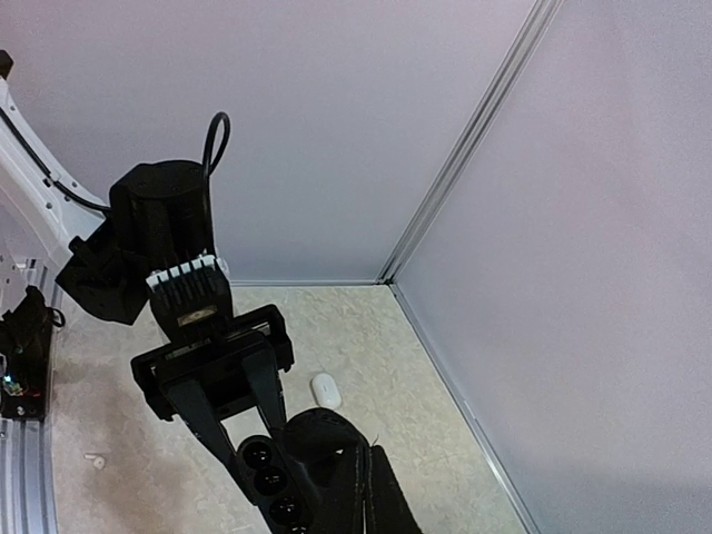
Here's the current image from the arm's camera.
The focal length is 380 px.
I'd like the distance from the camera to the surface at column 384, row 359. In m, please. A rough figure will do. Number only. 0.73
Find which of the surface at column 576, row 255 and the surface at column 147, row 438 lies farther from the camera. surface at column 576, row 255
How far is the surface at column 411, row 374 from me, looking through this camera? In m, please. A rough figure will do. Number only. 0.73
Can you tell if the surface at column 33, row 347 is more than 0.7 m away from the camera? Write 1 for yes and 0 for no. 0
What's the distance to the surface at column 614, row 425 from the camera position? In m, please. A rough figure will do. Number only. 0.47
